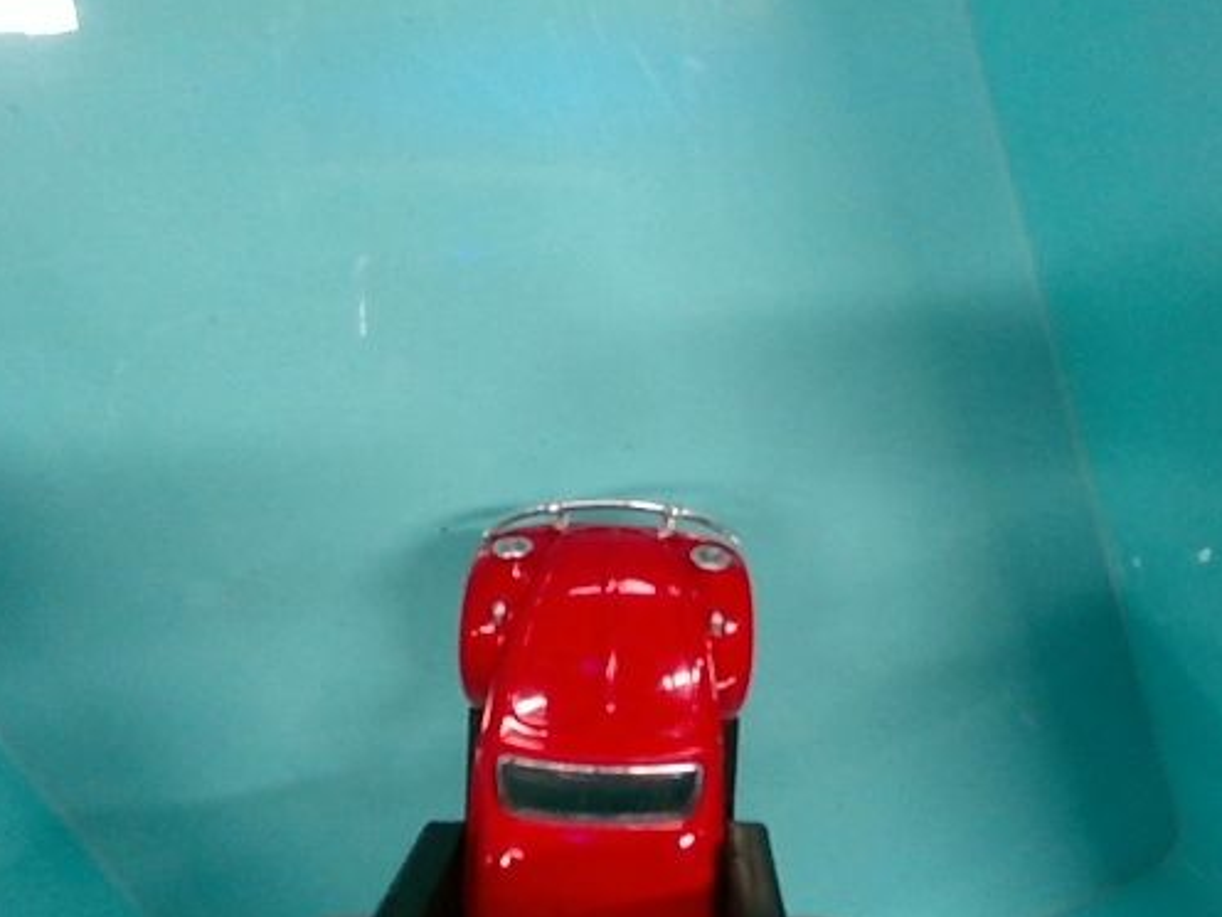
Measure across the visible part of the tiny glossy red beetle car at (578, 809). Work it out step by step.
Real size ≈ 3.7 cm
Edges: (469, 807), (730, 814)
Size in the image = √((730 - 469)² + (814 - 807)²) = 261 px
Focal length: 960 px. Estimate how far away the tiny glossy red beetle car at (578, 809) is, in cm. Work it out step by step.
Distance from the camera = focal length · real size / size in the image = 960 · 3.7 / 261 = 13.6 cm
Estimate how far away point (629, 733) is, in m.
0.133
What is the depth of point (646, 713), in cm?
13.4
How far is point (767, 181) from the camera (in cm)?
17.4
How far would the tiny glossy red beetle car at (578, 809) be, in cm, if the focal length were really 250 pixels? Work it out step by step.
Distance from the camera = focal length · real size / size in the image = 250 · 3.7 / 261 = 3.5 cm
